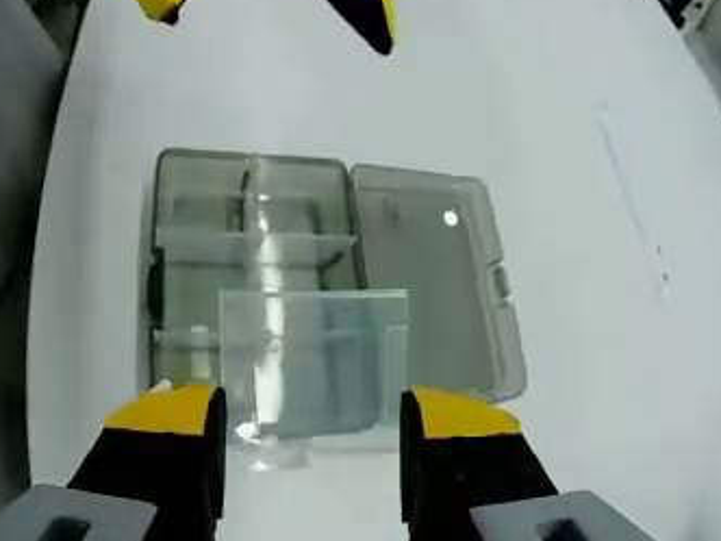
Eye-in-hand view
Looking through the camera, the spot at (602, 209) is about 43.5 centimeters away.
Looking through the camera, the spot at (348, 513) is about 25.7 centimeters away.
Looking through the camera, the spot at (691, 55) is about 80.6 centimeters away.
Looking through the camera, the spot at (29, 129) is about 23.7 centimeters away.
Looking through the camera, the spot at (352, 461) is about 26.9 centimeters away.
